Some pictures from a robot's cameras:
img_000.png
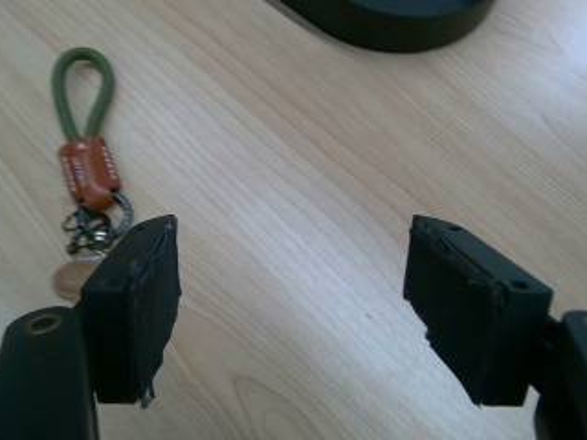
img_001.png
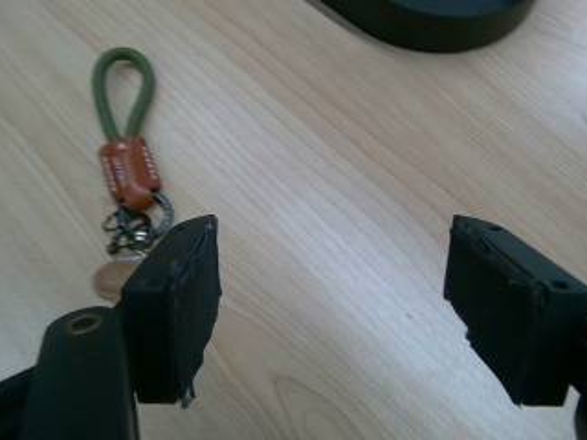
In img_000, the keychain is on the left.
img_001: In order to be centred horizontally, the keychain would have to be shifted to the right.
